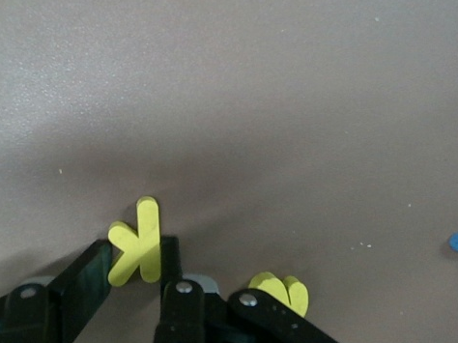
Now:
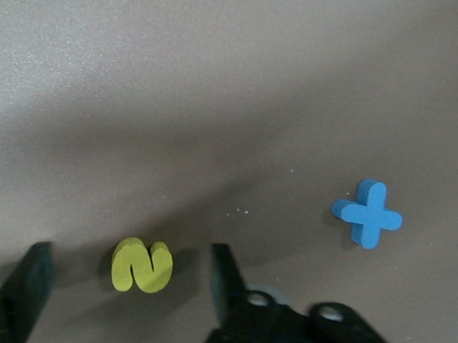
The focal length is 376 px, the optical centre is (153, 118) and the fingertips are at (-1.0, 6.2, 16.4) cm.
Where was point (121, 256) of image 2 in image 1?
[262, 288]
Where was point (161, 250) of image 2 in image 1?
[297, 284]
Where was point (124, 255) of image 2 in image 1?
[264, 288]
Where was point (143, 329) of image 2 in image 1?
out of view
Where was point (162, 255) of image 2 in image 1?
[299, 289]
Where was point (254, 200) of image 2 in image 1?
[375, 234]
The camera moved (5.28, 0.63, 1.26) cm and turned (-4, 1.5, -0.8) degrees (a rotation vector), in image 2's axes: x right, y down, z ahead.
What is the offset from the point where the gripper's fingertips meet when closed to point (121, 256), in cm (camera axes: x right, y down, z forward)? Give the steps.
Match in image 1: (262, 288)
Lens distortion: small
With the camera's turn undone = (262, 288) rotated by (4, -1.5, 0.8) degrees = (246, 258)
Shift in x = 246 − 121 = 125 px
Pixels from centre = 246 − 153 = 93 px
Depth = (focal length × move right − pixels from centre × move ahead) / shift = (376 × 5.28 − 93 × 1.26) / 125 = (1985.28 − 117.18) / 125 = 1868.1 / 125 = 14.9 cm
Right of the camera = (x − centre x) × depth / focal length = (121 − 153) × 14.9 / 376 = -1.3 cm
Down from the camera = (y − centre y) × depth / focal length = (256 − 118) × 14.9 / 376 = 5.5 cm
Offset = (right, down, depth) − fingertips = (-1.3, 5.5, 14.9) − (-1.0, 6.2, 16.4) = (-0.3, -0.7, -1.5) cm
Between the fingers? yes
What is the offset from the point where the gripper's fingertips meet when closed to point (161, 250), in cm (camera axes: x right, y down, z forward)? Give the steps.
Match in image 1: (297, 284)
Lens distortion: small
With the camera's turn undone = (297, 284) rotated by (4, -1.5, 0.8) degrees = (280, 254)
Shift in x = 280 − 161 = 119 px
Pixels from centre = 280 − 153 = 127 px
Depth = (focal length × move right − pixels from centre × move ahead) / shift = (376 × 5.28 − 127 × 1.26) / 119 = (1985.28 − 160.02) / 119 = 1825.26 / 119 = 15.3 cm
Right of the camera = (x − centre x) × depth / focal length = (161 − 153) × 15.3 / 376 = 0.3 cm
Down from the camera = (y − centre y) × depth / focal length = (250 − 118) × 15.3 / 376 = 5.4 cm
Offset = (right, down, depth) − fingertips = (0.3, 5.4, 15.3) − (-1.0, 6.2, 16.4) = (1.3, -0.8, -1.1) cm
Between the fingers? yes
